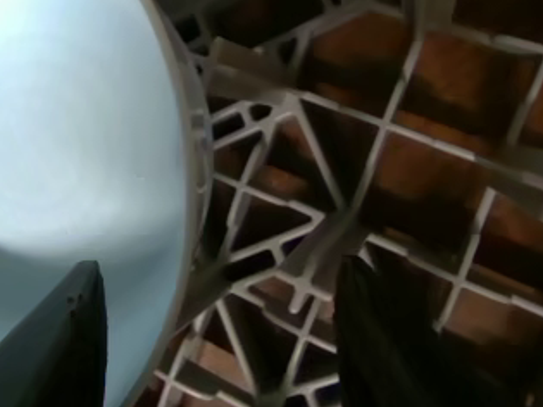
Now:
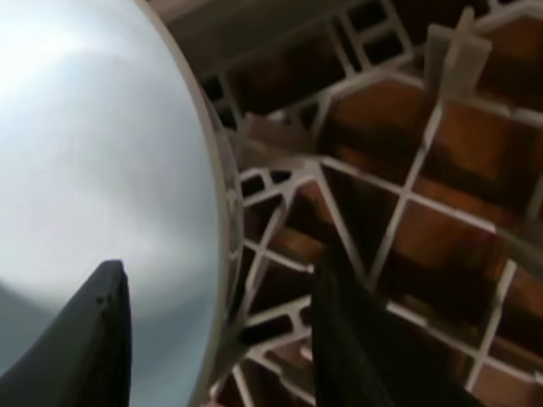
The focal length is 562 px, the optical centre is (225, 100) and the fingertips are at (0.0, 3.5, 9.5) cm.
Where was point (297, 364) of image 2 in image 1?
[279, 297]
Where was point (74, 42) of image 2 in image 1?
out of view
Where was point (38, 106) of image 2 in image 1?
[2, 38]
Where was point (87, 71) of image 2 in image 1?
[48, 2]
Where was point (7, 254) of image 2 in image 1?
out of view
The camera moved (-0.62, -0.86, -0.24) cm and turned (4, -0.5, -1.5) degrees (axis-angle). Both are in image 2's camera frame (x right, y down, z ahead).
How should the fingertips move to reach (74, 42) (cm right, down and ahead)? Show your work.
In image 1: out of view, so can't triangulate
Depth by eye ≈ 13.8 cm
Right of the camera = (x - centre x) * depth / focal length = (74 - 225) * 13.8 / 562 = -3.7 cm
Down from the camera = (y - centre y) * depth / focal length = (42 - 100) * 13.8 / 562 = -1.4 cm
From the fingertips = (right, down, depth) - fingertips = (-3.7, -1.4, 13.8) - (0.0, 3.5, 9.5) = (-3.7, -4.9, 4.3) cm
Would the fingertips close on that exact spot? no
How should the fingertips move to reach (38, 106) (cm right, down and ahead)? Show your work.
In image 1: (2, 38)
Lens distortion: small
Without the rotation = (2, 38) rotated by (-4, 0.5, 1.5) degrees = (10, 72)
Shift in y = 72 - 106 = -34 px
Pixels from centre = 72 - 100 = -28 px
Depth = (focal length * move down - pixels from centre * move ahead) / shift = (562 * (-0.86) - (-28) * (-0.24)) / (-34) = (-483.32 - 6.72) / (-34) = -490.04 / (-34) = 14.4 cm
Right of the camera = (x - centre x) * depth / focal length = (38 - 225) * 14.4 / 562 = -4.8 cm
Down from the camera = (y - centre y) * depth / focal length = (106 - 100) * 14.4 / 562 = 0.2 cm
From the fingertips = (right, down, depth) - fingertips = (-4.8, 0.2, 14.4) - (0.0, 3.5, 9.5) = (-4.8, -3.3, 4.9) cm
Would the fingertips close on that exact spot? no
